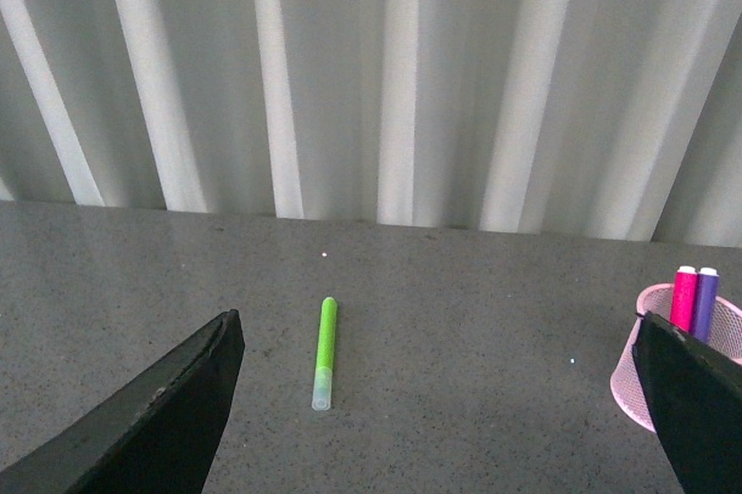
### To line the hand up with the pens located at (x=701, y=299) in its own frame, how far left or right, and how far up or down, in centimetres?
Move the gripper 22.6cm right and 15.8cm down.

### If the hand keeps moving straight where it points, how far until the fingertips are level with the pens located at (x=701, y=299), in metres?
Roughly 0.210m.

